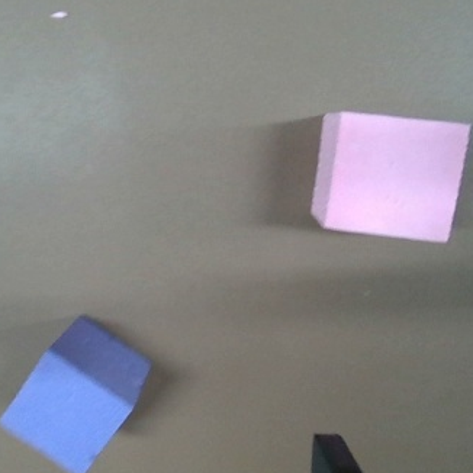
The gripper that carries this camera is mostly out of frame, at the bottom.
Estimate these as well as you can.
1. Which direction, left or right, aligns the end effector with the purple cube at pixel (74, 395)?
left
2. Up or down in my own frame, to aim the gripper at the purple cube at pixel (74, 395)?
down
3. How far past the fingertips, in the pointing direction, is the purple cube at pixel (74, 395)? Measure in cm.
15.3 centimetres
